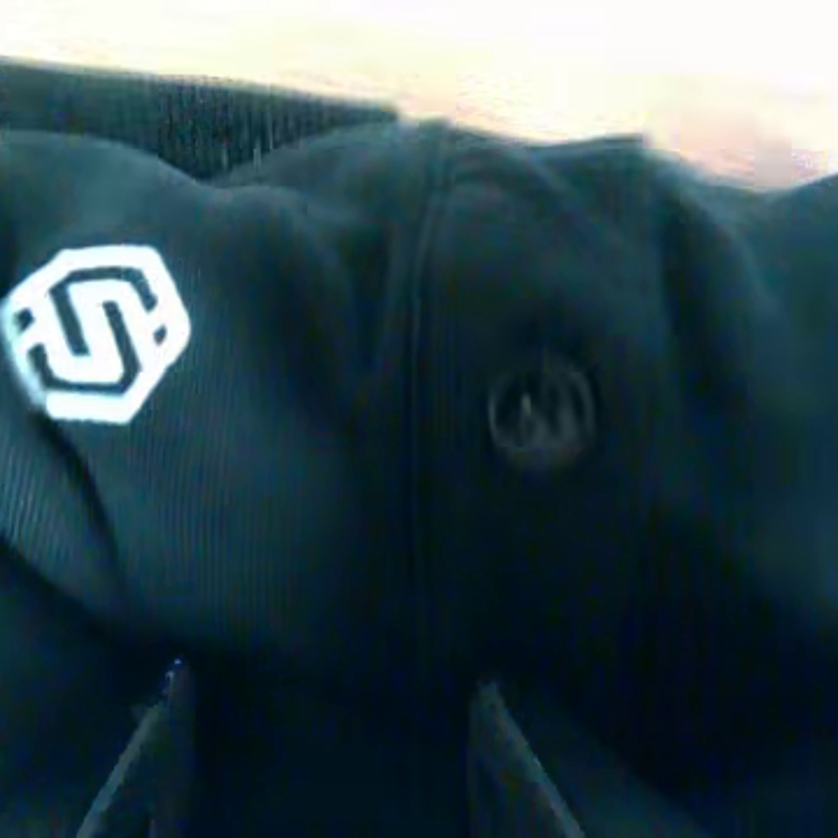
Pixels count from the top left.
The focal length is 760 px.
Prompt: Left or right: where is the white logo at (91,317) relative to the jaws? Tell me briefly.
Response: Left, that's it.

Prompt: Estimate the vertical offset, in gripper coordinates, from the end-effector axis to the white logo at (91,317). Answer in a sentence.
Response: Move 41 mm up.

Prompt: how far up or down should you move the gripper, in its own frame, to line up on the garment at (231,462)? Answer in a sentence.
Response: Go 26 mm up.

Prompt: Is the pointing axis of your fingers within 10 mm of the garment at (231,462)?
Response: Nope

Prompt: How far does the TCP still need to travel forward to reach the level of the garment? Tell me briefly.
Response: 12 mm along the approach axis.

